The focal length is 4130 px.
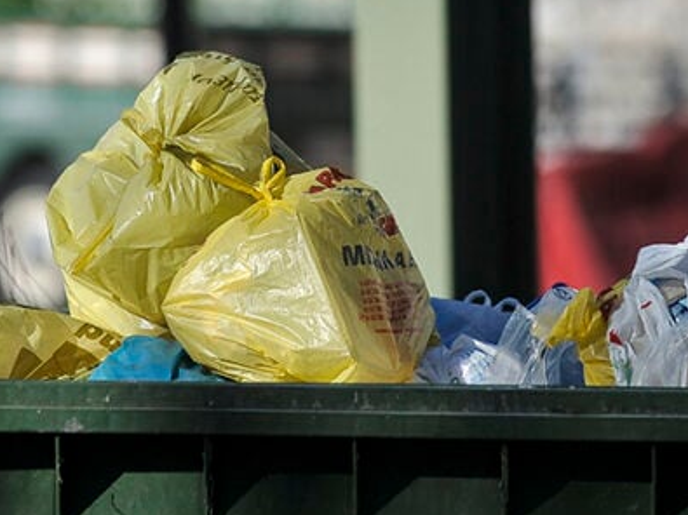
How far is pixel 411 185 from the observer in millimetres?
12967

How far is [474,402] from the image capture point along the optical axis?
18.7 feet

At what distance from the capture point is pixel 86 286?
6845 mm

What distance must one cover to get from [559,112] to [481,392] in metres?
43.8

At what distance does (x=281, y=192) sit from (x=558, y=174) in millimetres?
16163

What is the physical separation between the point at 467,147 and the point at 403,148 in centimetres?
30

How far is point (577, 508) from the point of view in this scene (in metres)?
5.79

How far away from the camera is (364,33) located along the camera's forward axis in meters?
13.1

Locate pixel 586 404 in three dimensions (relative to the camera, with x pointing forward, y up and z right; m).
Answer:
(5.66, -0.20, 0.33)

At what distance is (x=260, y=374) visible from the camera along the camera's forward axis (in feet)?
21.1

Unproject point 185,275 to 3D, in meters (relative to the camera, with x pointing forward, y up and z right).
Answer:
(6.64, -0.03, -0.25)

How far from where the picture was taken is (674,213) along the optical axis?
23266 millimetres

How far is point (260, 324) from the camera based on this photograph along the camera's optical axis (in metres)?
6.41

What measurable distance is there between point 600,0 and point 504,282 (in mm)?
37328

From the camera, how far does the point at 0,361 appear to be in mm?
6495

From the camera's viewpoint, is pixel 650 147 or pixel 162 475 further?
pixel 650 147

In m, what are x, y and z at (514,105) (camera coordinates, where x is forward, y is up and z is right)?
(13.55, 0.50, 0.56)

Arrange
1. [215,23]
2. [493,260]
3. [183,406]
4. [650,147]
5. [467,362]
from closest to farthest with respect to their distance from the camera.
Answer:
[183,406]
[467,362]
[493,260]
[650,147]
[215,23]

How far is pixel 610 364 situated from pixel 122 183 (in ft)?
2.97

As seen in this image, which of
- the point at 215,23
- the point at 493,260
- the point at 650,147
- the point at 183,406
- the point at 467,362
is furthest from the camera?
the point at 215,23

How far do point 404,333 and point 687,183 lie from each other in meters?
16.8

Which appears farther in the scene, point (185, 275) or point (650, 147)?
point (650, 147)
